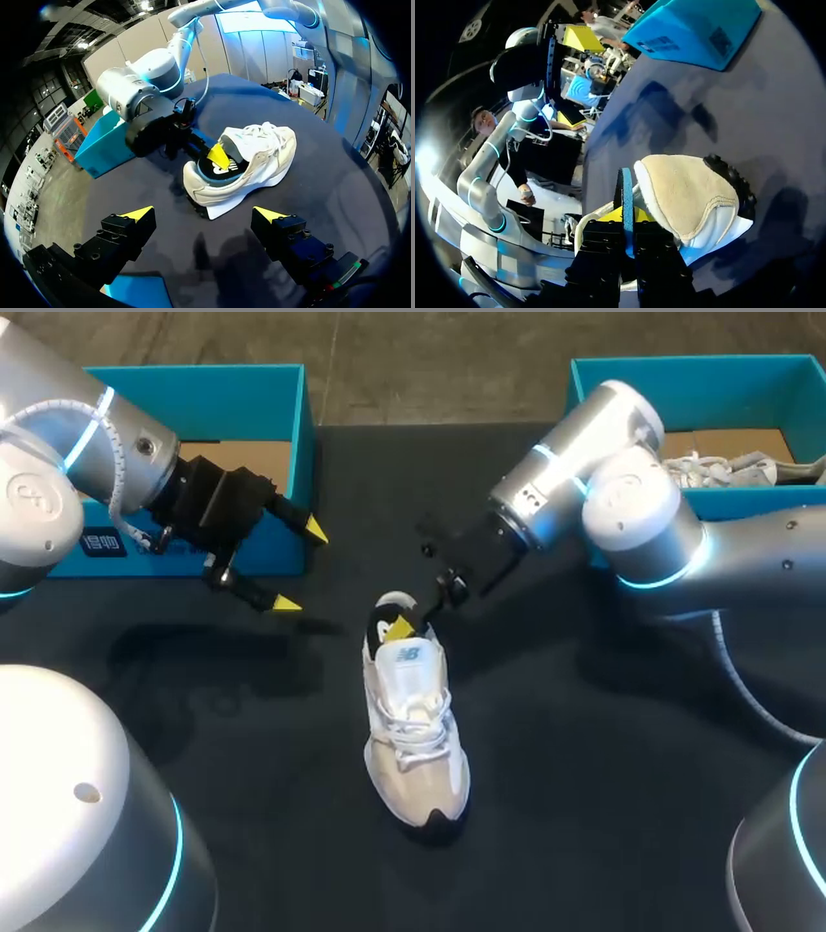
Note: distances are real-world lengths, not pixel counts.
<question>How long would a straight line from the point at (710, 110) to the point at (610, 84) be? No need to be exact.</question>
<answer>around 262 centimetres</answer>
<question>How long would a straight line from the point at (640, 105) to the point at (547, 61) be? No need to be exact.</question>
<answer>around 28 centimetres</answer>
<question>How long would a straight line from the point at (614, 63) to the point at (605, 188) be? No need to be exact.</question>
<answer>around 291 centimetres</answer>
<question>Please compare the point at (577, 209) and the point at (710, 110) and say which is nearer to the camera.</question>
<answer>the point at (710, 110)</answer>
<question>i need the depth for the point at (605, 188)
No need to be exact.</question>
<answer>around 38 centimetres</answer>
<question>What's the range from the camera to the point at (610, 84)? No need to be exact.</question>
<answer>around 235 centimetres</answer>
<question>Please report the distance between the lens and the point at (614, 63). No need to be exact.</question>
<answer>around 238 centimetres</answer>
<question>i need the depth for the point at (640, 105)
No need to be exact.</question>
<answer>around 36 centimetres</answer>
